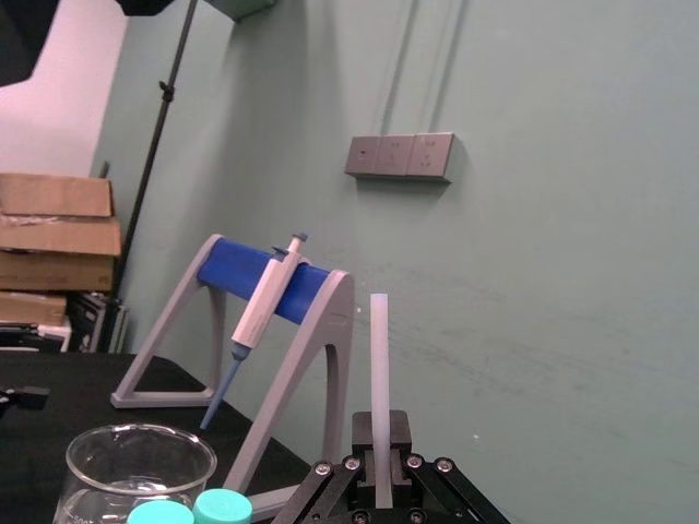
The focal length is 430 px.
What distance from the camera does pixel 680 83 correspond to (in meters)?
0.601

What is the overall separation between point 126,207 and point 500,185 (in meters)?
1.745

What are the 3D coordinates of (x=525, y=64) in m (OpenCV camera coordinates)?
(0.306, -0.363, 0.758)

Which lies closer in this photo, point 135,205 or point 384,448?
point 384,448

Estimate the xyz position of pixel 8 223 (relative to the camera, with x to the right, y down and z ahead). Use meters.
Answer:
(-1.217, -0.161, 1.499)

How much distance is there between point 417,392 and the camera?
31.29 inches

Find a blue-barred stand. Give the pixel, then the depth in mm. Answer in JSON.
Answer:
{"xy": [336, 294], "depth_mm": 458}

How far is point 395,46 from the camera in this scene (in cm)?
97.4

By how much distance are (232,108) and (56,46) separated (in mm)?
1491

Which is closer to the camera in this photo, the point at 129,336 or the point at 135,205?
the point at 135,205

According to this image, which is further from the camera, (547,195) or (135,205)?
(135,205)

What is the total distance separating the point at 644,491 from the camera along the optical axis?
0.553 m

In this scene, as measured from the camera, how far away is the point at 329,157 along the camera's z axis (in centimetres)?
106.6

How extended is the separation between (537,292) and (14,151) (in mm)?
2587

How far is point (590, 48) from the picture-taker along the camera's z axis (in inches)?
27.18

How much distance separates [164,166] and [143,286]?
48.7cm

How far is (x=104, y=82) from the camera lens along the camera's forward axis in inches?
92.81

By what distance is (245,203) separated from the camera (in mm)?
1283

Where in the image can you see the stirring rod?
(379, 366)

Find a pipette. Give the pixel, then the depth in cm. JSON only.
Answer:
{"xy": [260, 309], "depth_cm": 48.1}
